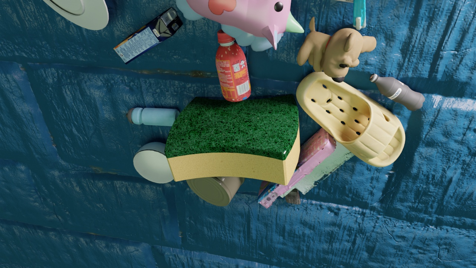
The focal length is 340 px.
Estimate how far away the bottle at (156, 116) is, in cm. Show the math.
Endpoints: (126, 115), (176, 117)
Actual size ≈ 11.6 cm
Size in pixels = sqrt((176 - 126)^2 + (117 - 115)^2) = 50 px
Depth = focal length * actual size / size in pixels = 340 * 11.6 / 50 = 78.9 cm
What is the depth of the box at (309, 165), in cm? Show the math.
Endpoints: (259, 203), (337, 142)
Actual size ≈ 22.5 cm
Size in pixels = sqrt((337 - 259)^2 + (203 - 142)^2) = 99 px
Depth = focal length * actual size / size in pixels = 340 * 22.5 / 99 = 77.3 cm
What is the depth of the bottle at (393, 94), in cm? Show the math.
Endpoints: (370, 76), (422, 106)
Actual size ≈ 11.3 cm
Size in pixels = sqrt((422 - 370)^2 + (106 - 76)^2) = 60 px
Depth = focal length * actual size / size in pixels = 340 * 11.3 / 60 = 64.0 cm
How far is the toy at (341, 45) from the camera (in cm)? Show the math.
Endpoints: (309, 22), (374, 48)
Actual size ≈ 12.3 cm
Size in pixels = sqrt((374 - 309)^2 + (48 - 22)^2) = 70 px
Depth = focal length * actual size / size in pixels = 340 * 12.3 / 70 = 59.7 cm
